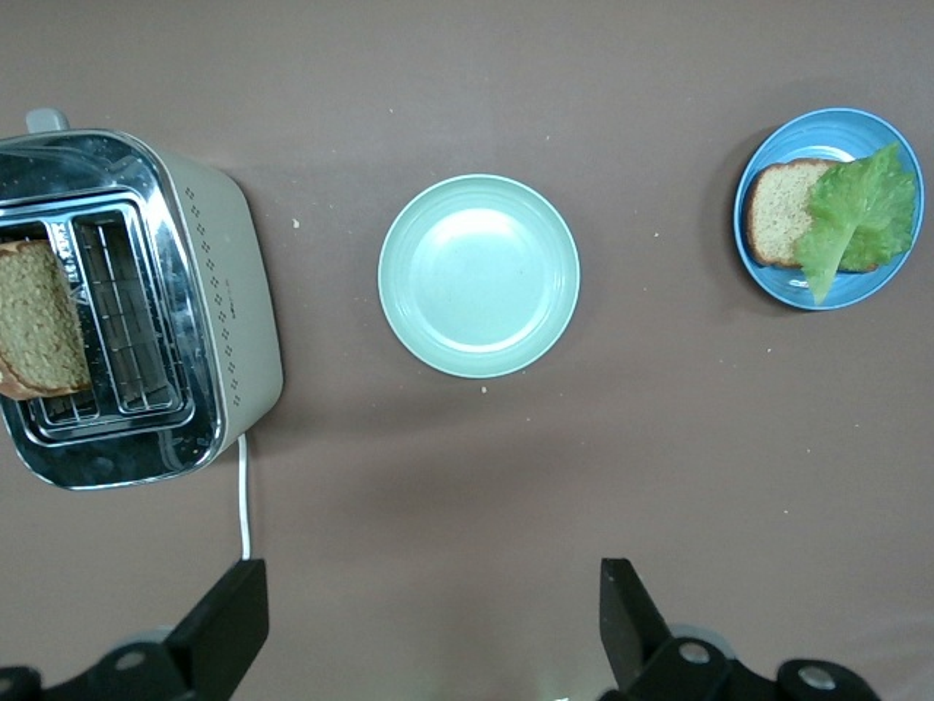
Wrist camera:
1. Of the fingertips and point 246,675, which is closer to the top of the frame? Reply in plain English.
The fingertips are closer to the top edge than point 246,675.
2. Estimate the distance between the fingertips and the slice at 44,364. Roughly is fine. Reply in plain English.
It measures 36 centimetres.
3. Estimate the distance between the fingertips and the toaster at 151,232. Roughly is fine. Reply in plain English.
It measures 33 centimetres.
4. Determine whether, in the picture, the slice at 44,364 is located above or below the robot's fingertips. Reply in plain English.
The slice at 44,364 appears above the robot's fingertips in the picture.
